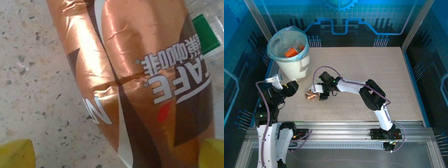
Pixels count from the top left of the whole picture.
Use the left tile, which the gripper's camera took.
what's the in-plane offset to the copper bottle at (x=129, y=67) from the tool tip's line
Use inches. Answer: right by 0.2, up by 1.3
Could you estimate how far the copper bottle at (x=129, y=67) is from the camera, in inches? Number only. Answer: 3.3
